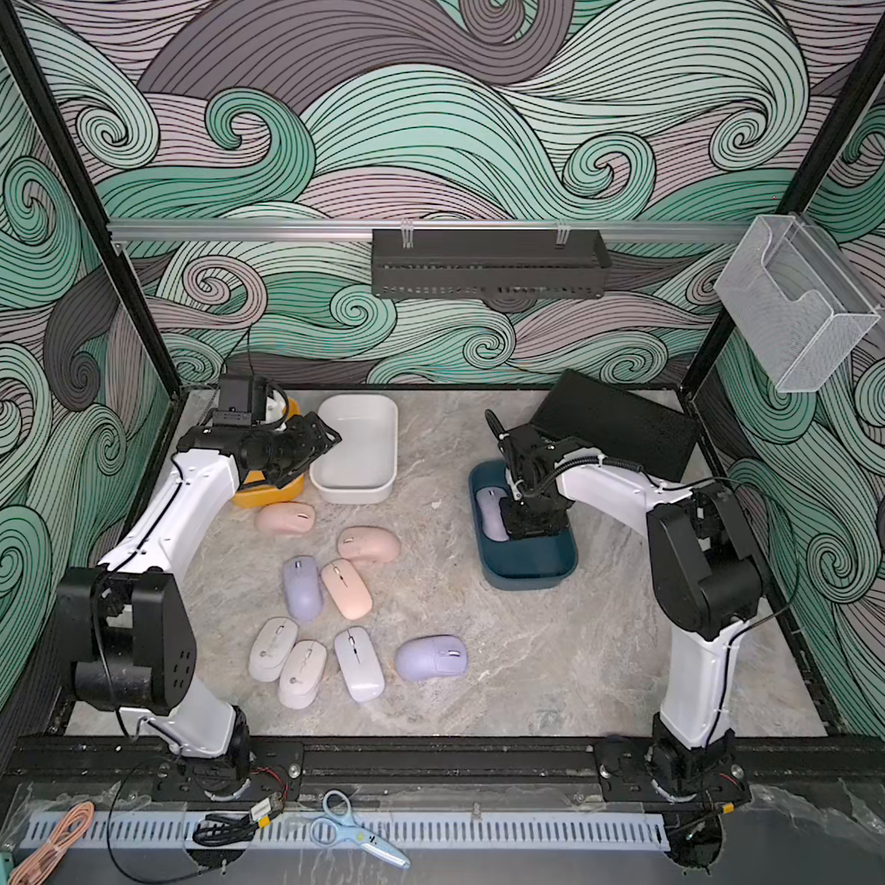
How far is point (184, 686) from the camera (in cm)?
48.1
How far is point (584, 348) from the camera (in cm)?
121.3
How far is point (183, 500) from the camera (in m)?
0.538
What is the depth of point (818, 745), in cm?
77.9
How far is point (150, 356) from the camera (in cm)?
117.9
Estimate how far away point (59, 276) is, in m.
0.881
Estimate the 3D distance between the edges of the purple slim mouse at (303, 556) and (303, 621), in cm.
10.6
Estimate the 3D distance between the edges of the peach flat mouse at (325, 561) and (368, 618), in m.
0.120
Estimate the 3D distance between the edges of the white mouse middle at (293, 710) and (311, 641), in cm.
9.8
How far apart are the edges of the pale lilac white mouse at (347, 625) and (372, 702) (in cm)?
11.6
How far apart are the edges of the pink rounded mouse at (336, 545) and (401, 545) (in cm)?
11.6
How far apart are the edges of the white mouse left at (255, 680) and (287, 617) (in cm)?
9.9
